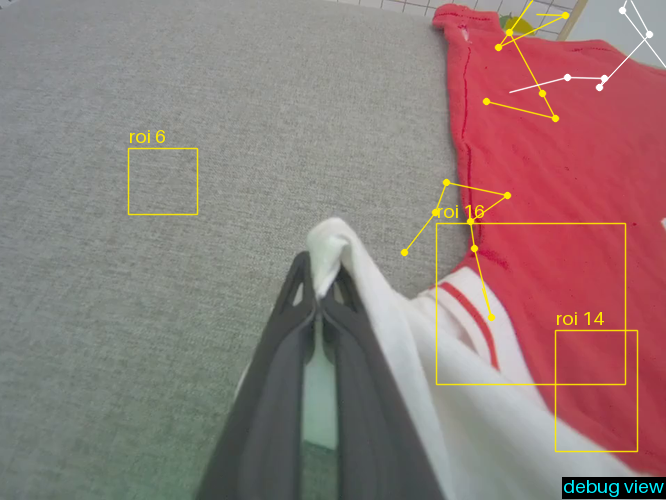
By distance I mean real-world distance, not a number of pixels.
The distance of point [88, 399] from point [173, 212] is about 0.077 metres.
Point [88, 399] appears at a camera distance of 0.103 metres.
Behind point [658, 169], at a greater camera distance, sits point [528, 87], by 0.032 metres.
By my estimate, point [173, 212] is 0.142 metres from the camera.
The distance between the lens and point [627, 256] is 0.161 metres.
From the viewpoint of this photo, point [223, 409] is 0.108 metres away.
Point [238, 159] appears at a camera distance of 0.164 metres.
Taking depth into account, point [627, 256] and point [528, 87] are 0.136 metres apart.
